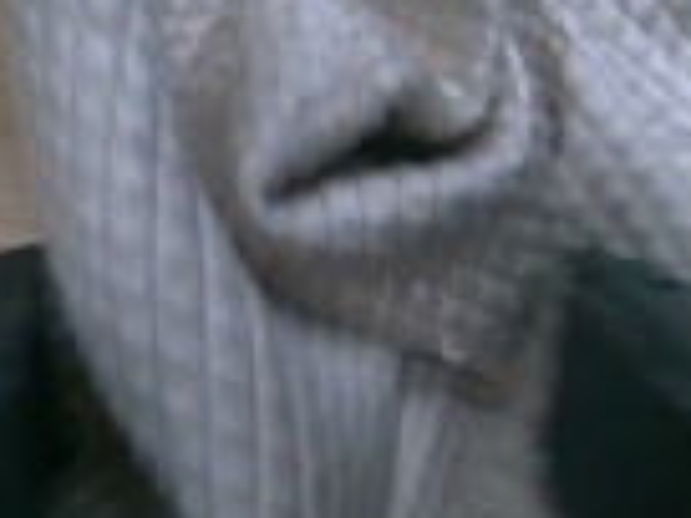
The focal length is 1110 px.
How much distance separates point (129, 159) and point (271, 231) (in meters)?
0.014

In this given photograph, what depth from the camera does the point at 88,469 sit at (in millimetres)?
87

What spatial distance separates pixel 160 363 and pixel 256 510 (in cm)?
1.3

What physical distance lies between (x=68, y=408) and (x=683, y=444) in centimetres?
4.5

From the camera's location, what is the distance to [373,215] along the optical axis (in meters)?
0.091

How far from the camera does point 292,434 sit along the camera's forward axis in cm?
8.1

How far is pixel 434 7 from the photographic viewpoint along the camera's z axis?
0.097 m

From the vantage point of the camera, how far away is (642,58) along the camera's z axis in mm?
104

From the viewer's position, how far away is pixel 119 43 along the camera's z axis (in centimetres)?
8.1

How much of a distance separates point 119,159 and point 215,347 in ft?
0.051

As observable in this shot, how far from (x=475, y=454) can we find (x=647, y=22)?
1.67 inches

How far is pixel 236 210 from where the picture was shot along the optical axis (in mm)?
88

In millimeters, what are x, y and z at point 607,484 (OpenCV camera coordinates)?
(19, 16, 82)

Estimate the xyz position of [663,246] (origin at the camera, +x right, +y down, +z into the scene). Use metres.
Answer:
(0.026, -0.001, 0.096)

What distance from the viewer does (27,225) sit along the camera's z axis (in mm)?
118

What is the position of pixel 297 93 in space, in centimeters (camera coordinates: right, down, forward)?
(-0.4, -1.3, 9.1)

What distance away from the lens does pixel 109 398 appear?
8.0 cm
